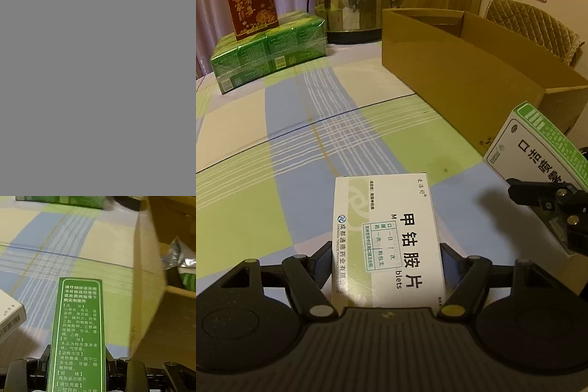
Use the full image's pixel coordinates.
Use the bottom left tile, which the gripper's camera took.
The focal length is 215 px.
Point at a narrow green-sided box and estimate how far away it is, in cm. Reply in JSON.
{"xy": [77, 343], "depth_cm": 10.4}
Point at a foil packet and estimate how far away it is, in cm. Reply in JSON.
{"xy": [182, 257], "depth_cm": 27.7}
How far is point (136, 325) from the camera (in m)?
0.235
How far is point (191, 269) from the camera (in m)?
0.240
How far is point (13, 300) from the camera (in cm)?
21.4
